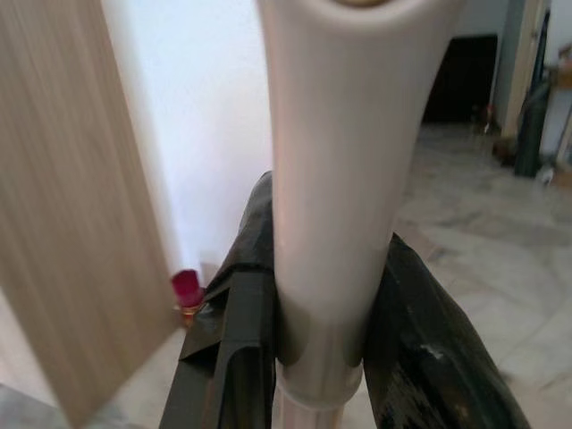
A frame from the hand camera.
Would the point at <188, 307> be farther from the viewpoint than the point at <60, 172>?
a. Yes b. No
a
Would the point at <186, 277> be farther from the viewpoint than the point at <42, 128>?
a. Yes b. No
a
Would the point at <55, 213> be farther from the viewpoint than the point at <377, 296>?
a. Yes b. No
a
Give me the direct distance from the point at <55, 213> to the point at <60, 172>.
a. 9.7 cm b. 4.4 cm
a
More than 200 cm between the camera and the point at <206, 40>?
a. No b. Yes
a
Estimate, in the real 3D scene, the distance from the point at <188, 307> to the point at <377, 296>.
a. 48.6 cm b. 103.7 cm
b
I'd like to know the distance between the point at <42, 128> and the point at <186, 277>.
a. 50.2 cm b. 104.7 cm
a
